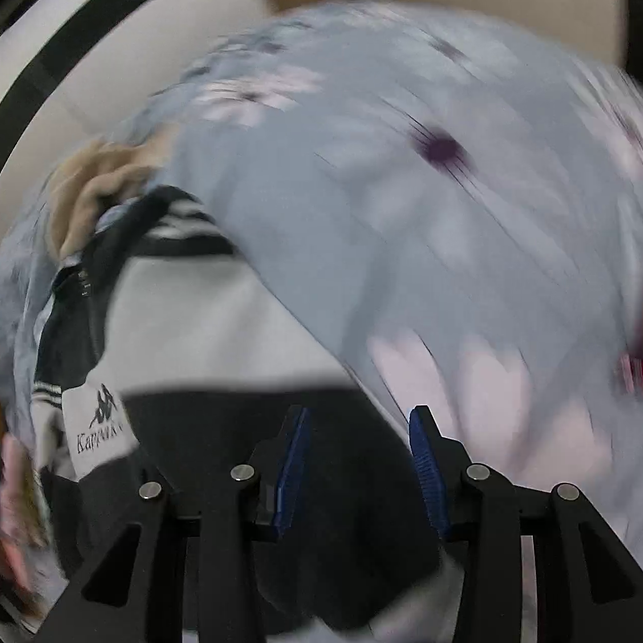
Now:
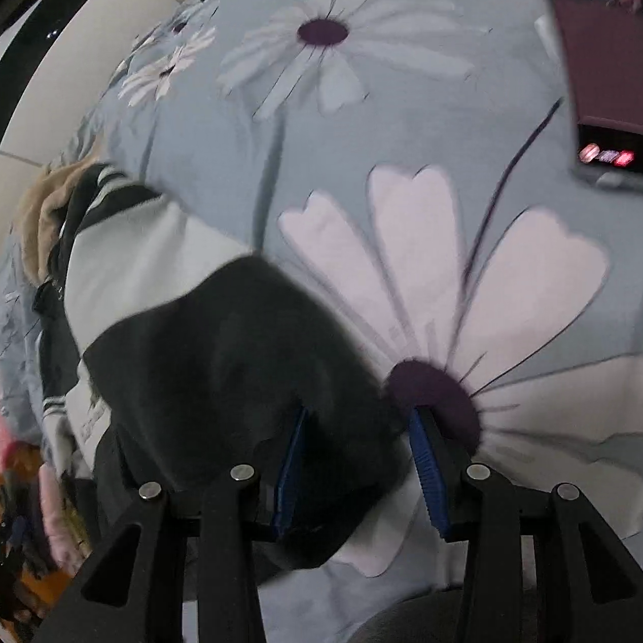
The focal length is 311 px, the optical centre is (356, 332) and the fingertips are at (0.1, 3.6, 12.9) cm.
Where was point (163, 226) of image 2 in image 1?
[239, 295]
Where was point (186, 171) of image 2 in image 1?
[271, 239]
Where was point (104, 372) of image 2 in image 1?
[151, 424]
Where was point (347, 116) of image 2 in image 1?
[455, 269]
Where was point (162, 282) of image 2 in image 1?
[234, 359]
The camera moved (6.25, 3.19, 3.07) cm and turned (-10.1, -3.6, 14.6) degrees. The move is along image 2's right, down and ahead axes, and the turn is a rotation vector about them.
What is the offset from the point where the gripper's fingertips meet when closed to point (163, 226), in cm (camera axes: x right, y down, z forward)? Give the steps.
In image 1: (239, 295)
Lens distortion: too large to triangulate
Depth by eye ≈ 21.1 cm
Right of the camera ≈ -16.0 cm
Down from the camera ≈ -8.8 cm
From the fingertips = (right, down, depth) − fingertips = (-16.0, -8.8, 21.1) − (0.1, 3.6, 12.9) = (-16.1, -12.4, 8.2) cm
Between the fingers? no
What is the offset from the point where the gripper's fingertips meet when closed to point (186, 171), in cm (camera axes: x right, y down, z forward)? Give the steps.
In image 1: (271, 239)
Lens distortion: too large to triangulate
Depth by eye ≈ 20.9 cm
Right of the camera ≈ -14.4 cm
Down from the camera ≈ -13.6 cm
From the fingertips = (right, down, depth) − fingertips = (-14.4, -13.6, 20.9) − (0.1, 3.6, 12.9) = (-14.5, -17.2, 8.0) cm
Between the fingers? no
